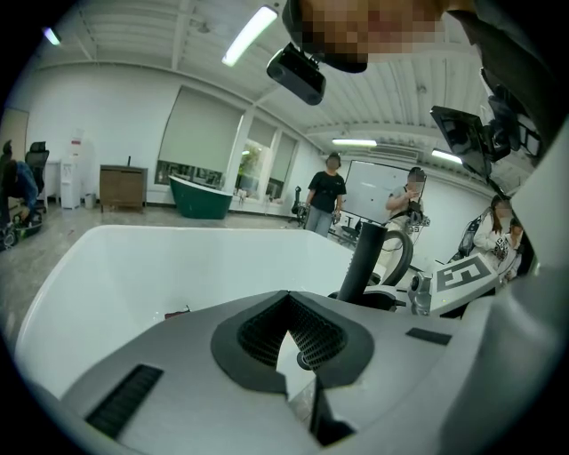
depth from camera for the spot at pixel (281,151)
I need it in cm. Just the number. 356.0
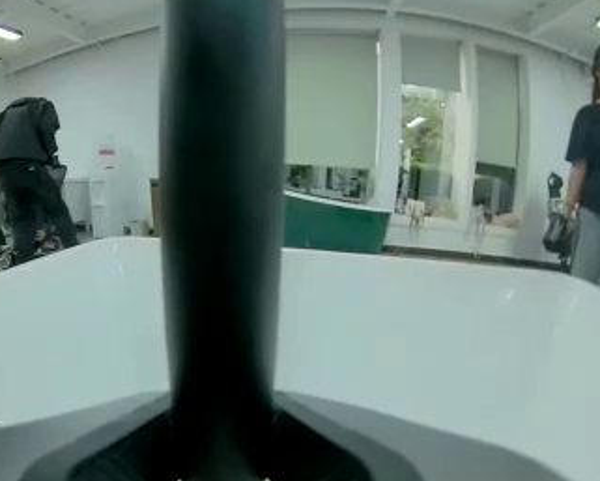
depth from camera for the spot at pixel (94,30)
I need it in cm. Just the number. 239.3
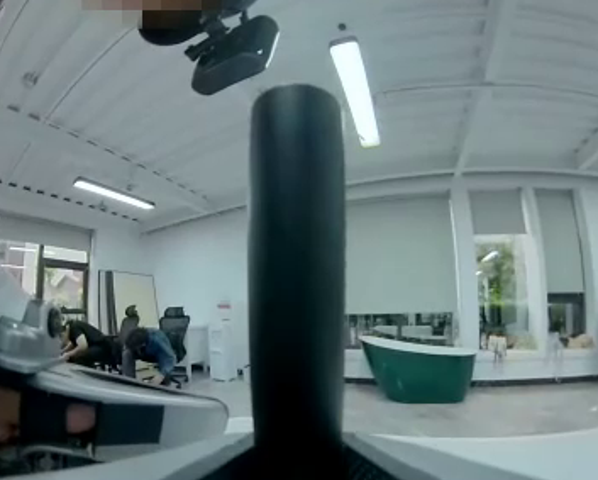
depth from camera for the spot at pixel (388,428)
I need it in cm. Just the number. 158.5
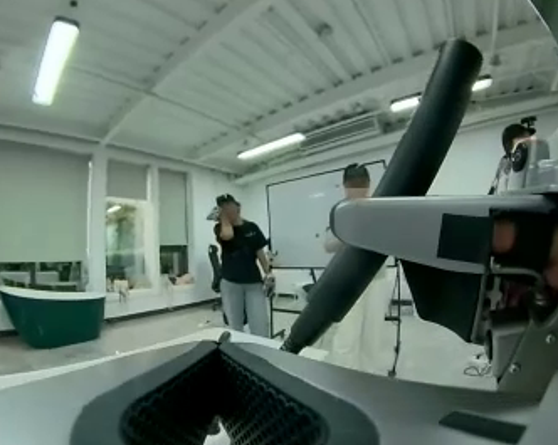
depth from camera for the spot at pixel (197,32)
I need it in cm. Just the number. 172.1
